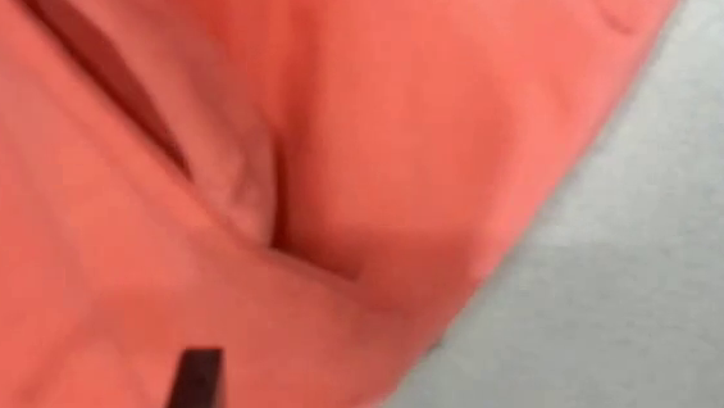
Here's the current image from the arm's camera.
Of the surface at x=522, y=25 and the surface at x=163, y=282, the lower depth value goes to the surface at x=522, y=25.
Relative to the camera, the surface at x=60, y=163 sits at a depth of 262 mm.
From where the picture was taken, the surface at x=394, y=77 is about 248 mm away.
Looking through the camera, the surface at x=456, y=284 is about 267 mm away.
